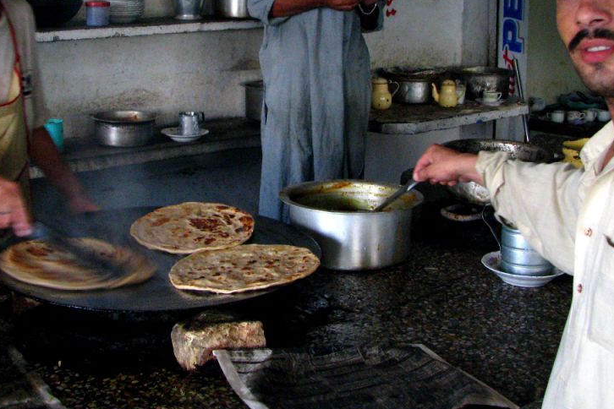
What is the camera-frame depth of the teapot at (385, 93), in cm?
489.8
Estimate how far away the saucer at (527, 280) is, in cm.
229.1
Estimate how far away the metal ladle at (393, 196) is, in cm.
244.1
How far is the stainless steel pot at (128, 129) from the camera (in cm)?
419.1
